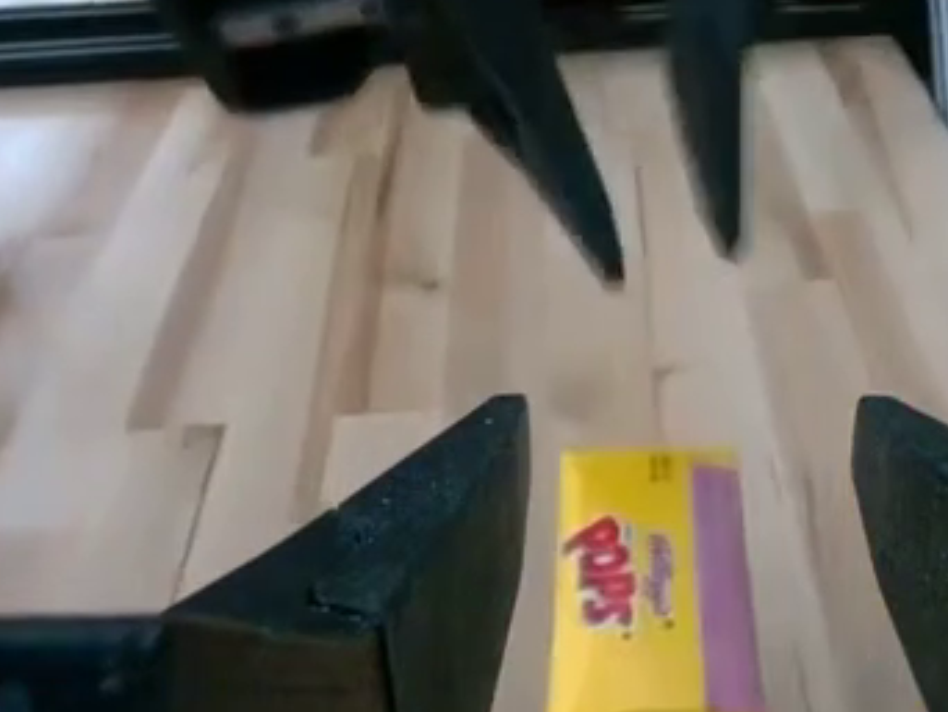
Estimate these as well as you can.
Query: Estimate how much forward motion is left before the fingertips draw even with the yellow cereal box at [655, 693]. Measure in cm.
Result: Around 3.1 cm to go.
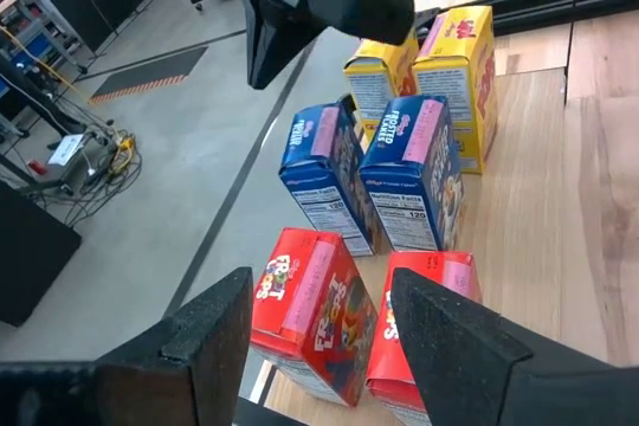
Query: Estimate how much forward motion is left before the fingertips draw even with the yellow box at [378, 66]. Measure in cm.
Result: Around 23.4 cm to go.
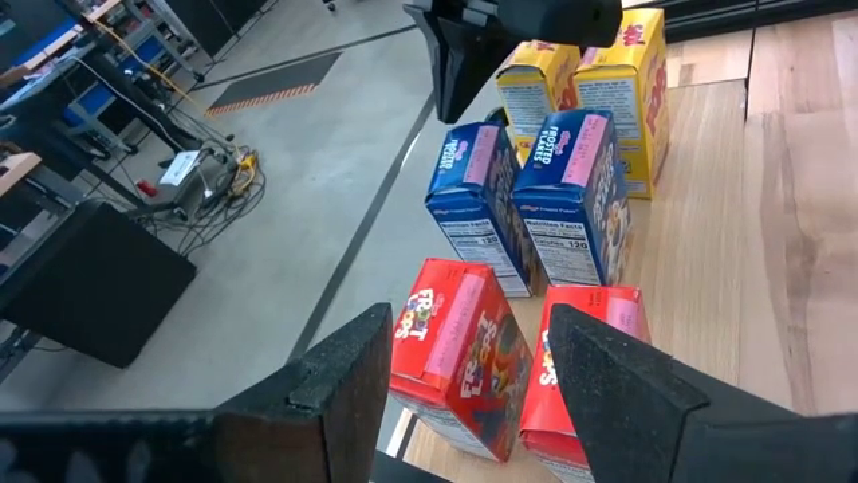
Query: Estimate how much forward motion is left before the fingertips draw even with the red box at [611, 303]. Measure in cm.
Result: Around 6.4 cm to go.
